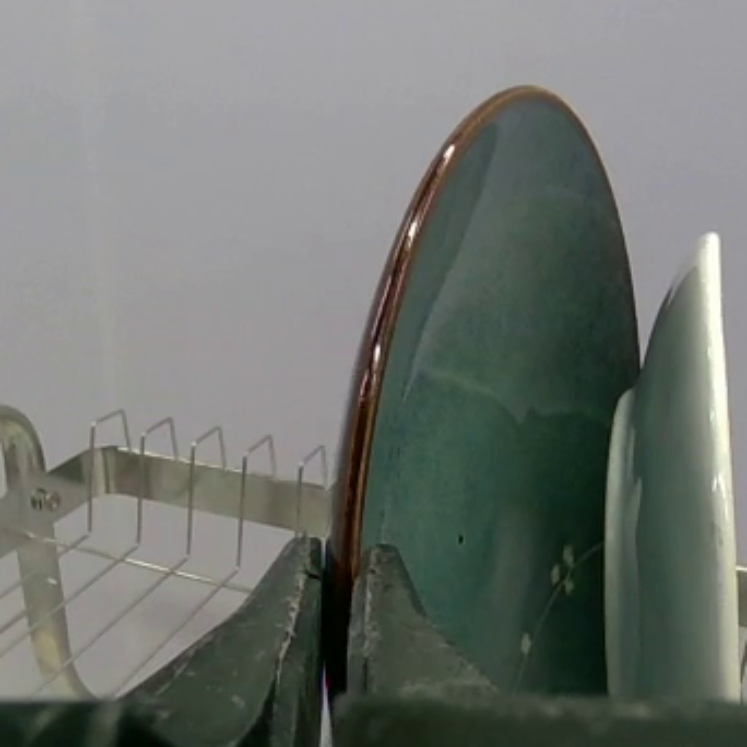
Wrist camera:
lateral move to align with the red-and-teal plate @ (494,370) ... Right by 3 centimetres.
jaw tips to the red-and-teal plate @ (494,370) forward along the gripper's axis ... 6 centimetres.
